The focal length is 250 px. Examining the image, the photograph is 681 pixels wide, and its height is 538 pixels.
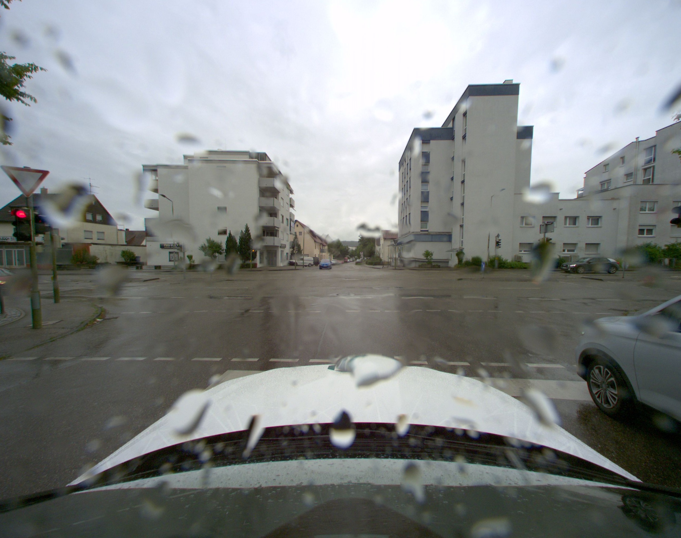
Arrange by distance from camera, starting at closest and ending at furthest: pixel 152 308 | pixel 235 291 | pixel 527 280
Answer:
pixel 152 308
pixel 235 291
pixel 527 280

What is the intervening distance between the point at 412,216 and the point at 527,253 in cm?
1531

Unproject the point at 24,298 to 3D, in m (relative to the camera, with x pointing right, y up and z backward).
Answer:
(-16.58, -1.57, -13.19)

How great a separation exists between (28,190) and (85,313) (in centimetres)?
442

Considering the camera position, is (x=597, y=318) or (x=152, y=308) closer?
(x=597, y=318)

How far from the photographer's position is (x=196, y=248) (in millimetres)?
35341

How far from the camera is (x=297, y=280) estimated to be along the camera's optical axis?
1972 centimetres

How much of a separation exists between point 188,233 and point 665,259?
5816 centimetres

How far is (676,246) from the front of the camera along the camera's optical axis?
91.2 ft

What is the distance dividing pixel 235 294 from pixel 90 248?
118ft

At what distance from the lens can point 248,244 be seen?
33.7 meters

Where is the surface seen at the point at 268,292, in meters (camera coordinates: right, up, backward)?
(-4.36, -1.41, -14.40)

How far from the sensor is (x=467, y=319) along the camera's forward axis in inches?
287

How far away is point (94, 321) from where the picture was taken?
25.9 ft

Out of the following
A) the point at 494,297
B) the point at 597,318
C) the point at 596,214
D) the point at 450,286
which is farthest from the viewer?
the point at 596,214

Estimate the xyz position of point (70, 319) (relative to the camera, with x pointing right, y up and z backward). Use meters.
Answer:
(-8.59, -1.61, -7.96)

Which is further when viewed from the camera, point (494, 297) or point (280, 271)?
point (280, 271)

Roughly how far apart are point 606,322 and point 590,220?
40237 mm

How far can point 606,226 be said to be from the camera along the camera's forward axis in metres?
31.0

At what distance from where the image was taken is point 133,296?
1369 centimetres

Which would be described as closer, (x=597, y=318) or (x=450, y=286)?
(x=597, y=318)

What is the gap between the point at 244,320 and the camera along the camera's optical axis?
7.52m

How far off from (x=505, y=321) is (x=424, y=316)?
2185 mm
